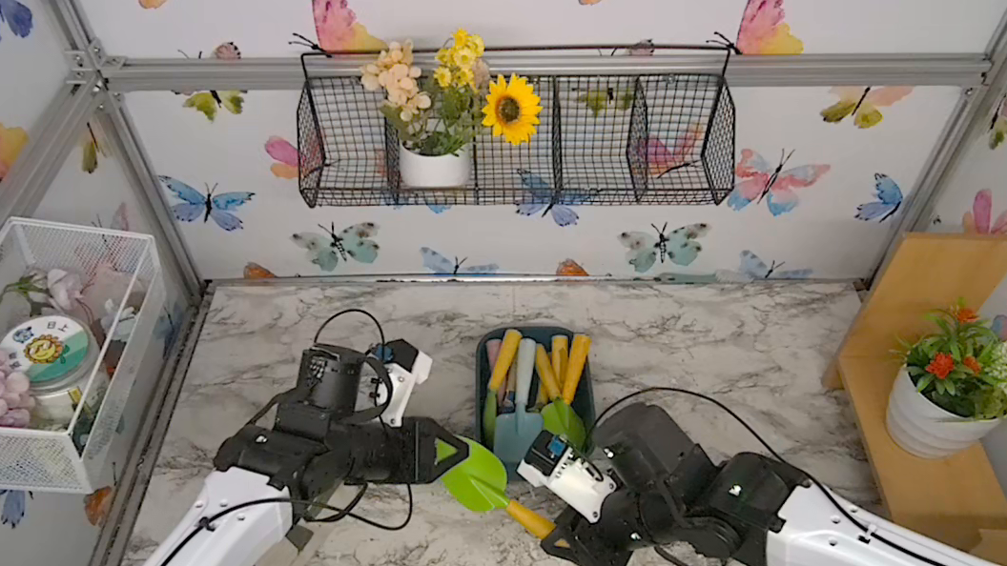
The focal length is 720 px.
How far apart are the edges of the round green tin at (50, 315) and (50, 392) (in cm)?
7.7
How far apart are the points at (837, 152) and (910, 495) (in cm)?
49.9
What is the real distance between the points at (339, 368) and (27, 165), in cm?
48.4
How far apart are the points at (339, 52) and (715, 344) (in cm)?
70.6
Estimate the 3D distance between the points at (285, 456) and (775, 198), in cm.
90.1
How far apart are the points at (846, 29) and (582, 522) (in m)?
0.727
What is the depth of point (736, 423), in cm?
105.6
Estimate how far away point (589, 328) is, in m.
1.182
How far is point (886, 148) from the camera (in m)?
1.054
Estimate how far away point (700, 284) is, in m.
1.244
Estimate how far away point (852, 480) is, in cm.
99.4
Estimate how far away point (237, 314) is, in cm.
119.3
